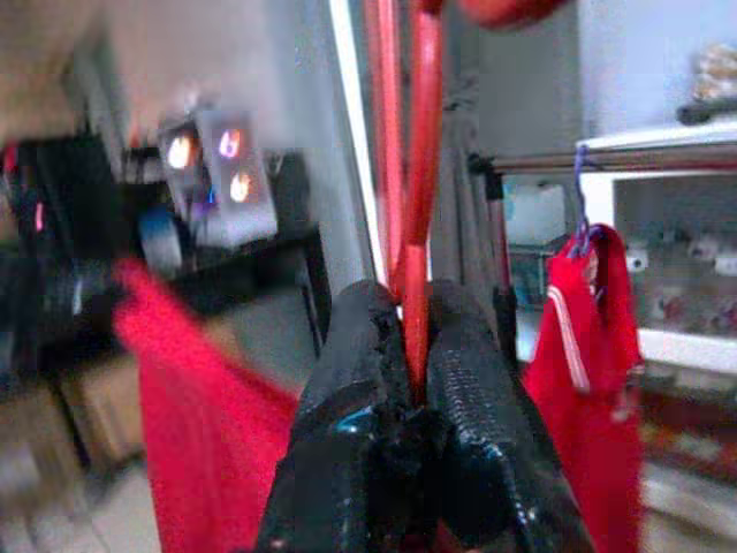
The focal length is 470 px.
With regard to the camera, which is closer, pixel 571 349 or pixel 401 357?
pixel 401 357

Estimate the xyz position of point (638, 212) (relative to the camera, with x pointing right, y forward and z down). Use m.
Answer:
(0.534, 0.918, -0.121)

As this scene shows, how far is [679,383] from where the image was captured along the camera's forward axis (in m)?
0.972

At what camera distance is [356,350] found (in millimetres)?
66

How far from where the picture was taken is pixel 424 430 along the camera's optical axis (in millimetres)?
61

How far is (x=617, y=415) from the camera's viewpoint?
508 mm

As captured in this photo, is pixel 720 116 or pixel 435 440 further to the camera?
pixel 720 116

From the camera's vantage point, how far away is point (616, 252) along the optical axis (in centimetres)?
51.4

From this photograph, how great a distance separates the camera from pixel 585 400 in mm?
499

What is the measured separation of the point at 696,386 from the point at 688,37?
71.1 cm

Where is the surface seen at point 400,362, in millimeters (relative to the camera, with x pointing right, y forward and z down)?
(4, 66, 13)

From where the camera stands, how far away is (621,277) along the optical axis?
512mm

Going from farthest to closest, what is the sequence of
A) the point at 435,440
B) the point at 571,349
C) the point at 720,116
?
the point at 720,116 → the point at 571,349 → the point at 435,440

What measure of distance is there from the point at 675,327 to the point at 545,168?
0.633 meters

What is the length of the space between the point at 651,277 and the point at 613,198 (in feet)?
0.659

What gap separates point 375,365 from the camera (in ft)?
0.209

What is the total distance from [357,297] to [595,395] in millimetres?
501
